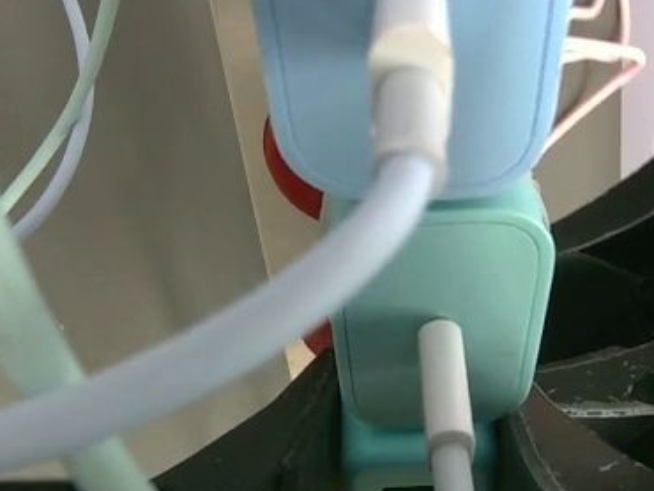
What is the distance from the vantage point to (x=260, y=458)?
0.09m

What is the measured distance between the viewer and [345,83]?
0.08m

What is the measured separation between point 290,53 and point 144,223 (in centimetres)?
19.5

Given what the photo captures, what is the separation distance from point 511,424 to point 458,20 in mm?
59

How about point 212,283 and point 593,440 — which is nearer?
point 593,440

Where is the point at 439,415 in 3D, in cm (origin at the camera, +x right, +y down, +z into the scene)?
(1.6, 2.4, 9.5)

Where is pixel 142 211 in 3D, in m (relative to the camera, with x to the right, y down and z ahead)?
(-0.066, -0.012, 0.262)

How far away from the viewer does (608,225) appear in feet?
0.62

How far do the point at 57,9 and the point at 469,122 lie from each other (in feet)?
0.64

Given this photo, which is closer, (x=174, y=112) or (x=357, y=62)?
(x=357, y=62)

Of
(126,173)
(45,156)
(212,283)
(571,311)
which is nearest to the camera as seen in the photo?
(571,311)

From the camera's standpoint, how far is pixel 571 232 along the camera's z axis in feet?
0.63

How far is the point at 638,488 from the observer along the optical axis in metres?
0.07

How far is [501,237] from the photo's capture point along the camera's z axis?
0.301ft

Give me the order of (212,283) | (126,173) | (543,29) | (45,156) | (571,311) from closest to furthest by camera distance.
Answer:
(543,29) → (571,311) → (45,156) → (126,173) → (212,283)

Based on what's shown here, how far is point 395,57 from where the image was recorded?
0.06m

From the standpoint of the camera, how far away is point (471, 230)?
91 millimetres

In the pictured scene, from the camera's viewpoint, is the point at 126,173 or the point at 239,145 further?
the point at 239,145

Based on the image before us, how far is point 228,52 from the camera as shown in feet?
0.91

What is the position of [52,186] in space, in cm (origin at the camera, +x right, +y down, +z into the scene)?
(-8.9, -1.9, 23.9)

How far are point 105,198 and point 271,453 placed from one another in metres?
0.18

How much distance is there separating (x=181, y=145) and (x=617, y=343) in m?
0.17

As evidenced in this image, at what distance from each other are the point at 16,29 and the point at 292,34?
18.1 centimetres
